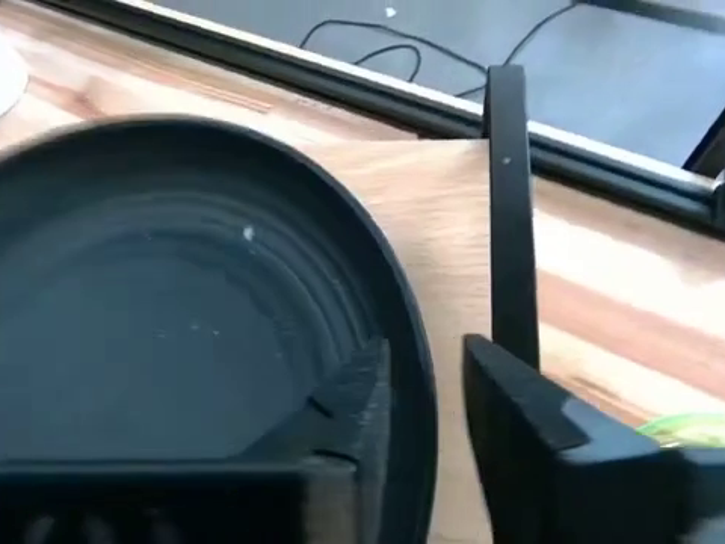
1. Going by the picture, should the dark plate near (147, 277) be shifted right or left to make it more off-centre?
Left
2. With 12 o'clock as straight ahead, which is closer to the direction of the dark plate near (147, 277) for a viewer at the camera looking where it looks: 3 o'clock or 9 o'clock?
9 o'clock
